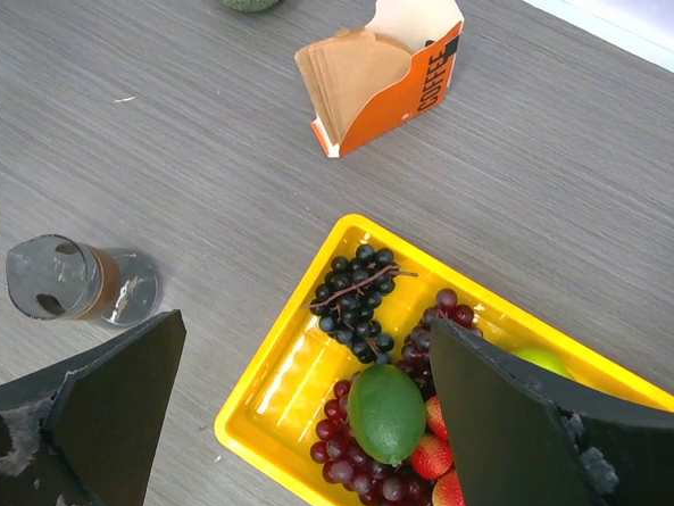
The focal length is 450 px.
(1) In pixel coordinates with the origin at the top-left and y increasing downward, which has the smaller y value: the green fruit at 387,412 or the orange pack at 372,76?
Solution: The orange pack
(2) Taking leftward in the camera view as positive, is the sideways position of the orange pack at 372,76 minus that of the gripper positive or negative?
Solution: Negative
